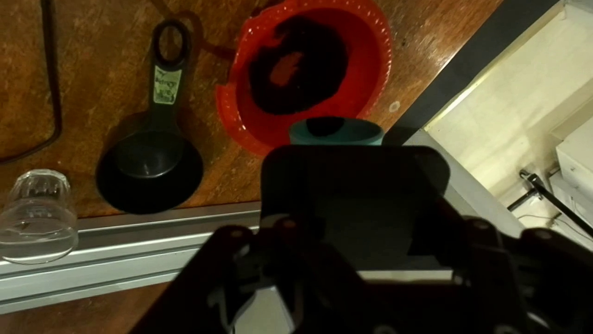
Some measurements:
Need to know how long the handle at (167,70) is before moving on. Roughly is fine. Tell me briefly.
The overall length of the handle at (167,70) works out to 0.08 meters.
